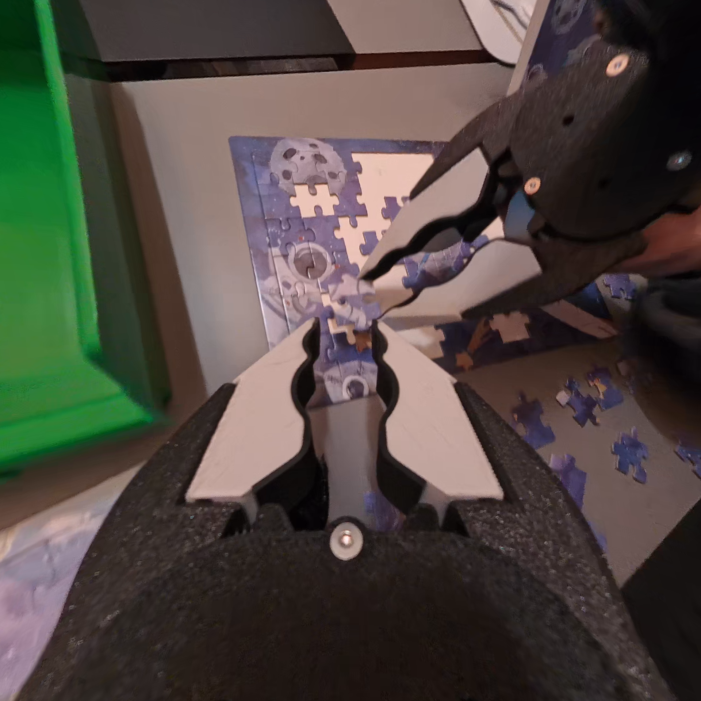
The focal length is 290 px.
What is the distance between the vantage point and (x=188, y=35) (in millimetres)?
244

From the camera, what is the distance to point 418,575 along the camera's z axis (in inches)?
1.87

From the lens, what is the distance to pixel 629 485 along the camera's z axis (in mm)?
223

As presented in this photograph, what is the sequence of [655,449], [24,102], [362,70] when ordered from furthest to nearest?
1. [362,70]
2. [655,449]
3. [24,102]

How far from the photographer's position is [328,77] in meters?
0.269

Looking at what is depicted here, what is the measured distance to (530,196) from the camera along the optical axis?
13.1cm

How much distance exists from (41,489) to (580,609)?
0.703 ft

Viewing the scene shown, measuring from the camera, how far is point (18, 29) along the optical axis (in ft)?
0.638

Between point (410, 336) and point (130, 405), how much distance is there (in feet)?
0.552

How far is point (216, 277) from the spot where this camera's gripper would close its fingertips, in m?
0.104

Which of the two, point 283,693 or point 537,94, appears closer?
point 283,693

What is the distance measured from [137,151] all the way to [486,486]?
285mm

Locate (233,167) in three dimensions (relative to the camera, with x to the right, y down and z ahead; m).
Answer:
(-0.088, -0.138, 0.221)

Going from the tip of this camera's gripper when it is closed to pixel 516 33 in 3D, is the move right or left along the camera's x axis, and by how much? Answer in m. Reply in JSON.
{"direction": "right", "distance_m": 0.200}

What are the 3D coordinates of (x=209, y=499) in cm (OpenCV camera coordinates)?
(-3.0, 3.1, 6.2)

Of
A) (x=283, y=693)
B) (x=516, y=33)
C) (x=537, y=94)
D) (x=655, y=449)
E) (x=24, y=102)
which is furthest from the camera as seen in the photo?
(x=516, y=33)

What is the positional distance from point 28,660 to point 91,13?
414mm

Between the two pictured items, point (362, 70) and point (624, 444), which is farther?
point (362, 70)

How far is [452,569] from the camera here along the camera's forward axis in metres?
0.048

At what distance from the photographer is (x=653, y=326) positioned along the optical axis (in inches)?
9.87

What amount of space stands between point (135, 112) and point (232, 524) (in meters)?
0.292

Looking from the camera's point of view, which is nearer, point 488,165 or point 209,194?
point 488,165

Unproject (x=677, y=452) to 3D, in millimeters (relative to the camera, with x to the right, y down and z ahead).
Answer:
(270, 84, 243)

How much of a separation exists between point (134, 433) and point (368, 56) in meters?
0.388

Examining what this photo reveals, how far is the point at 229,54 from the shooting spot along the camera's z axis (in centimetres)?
24.9

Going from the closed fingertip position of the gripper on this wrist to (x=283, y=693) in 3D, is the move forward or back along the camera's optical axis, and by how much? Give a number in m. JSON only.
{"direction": "back", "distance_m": 0.116}

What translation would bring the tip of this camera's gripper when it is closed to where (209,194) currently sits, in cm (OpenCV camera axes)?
(-10.1, -9.7, 5.7)
